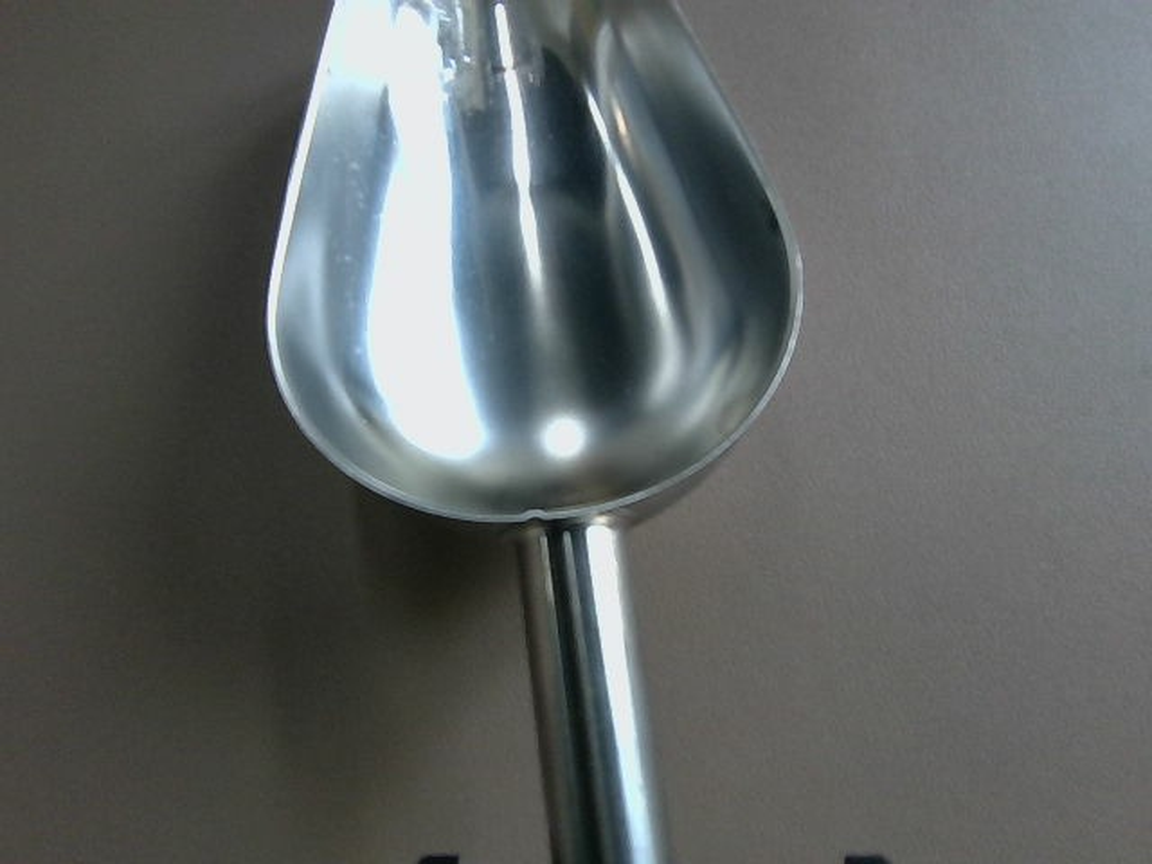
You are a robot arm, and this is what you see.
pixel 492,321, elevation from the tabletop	0.9 inches.
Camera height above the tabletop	7.2 inches.
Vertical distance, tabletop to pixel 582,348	1.0 inches.
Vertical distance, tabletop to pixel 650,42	1.2 inches.
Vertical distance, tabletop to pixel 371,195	1.2 inches.
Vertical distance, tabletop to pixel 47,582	0.0 inches.
